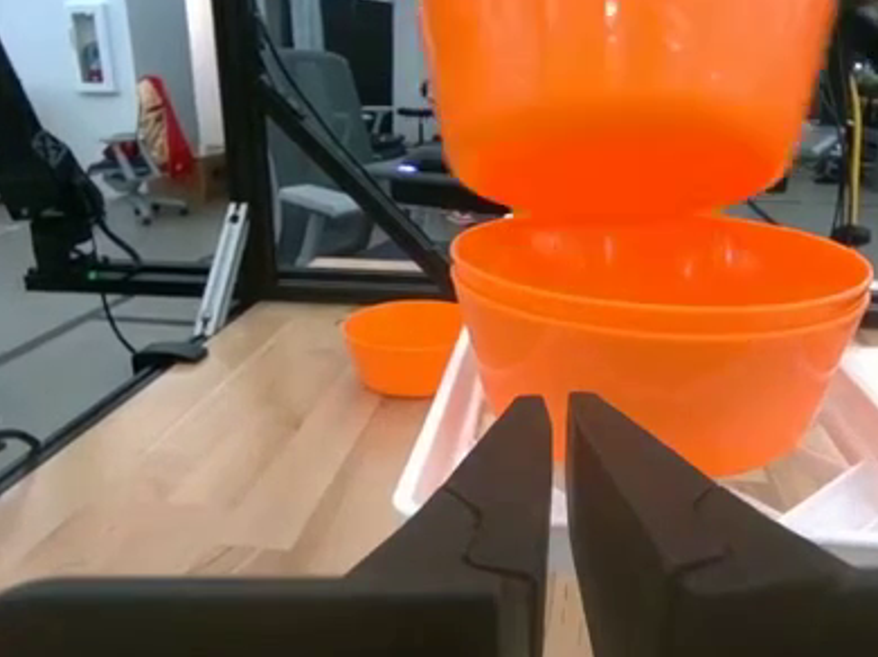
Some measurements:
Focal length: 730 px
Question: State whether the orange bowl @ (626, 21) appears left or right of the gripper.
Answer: right

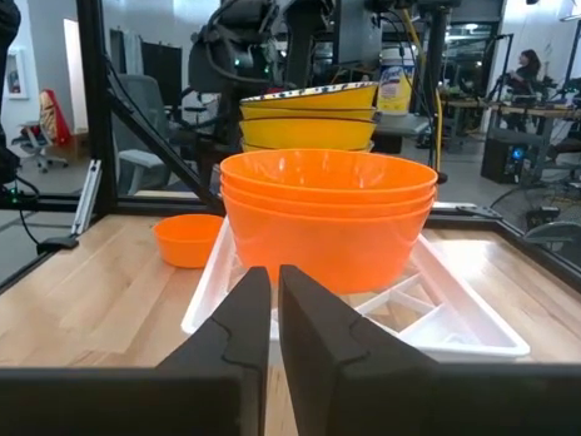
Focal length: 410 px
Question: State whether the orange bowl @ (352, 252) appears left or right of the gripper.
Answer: right

